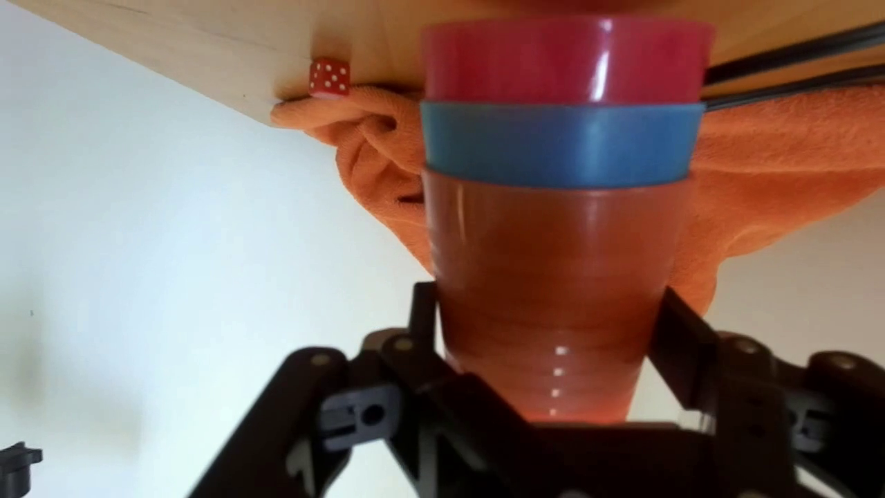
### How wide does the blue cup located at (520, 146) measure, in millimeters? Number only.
18

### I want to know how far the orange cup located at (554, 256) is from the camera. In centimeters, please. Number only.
11.8

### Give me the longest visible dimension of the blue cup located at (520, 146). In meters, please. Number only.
0.064

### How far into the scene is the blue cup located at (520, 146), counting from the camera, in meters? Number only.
0.109

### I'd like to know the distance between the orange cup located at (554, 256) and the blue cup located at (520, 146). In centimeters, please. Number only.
2.7

